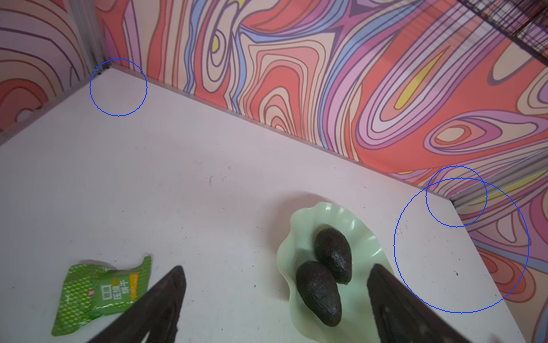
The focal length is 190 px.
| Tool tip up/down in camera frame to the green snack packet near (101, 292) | down |
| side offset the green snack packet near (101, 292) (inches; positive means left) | 8 |
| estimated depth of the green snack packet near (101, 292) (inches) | 9 |
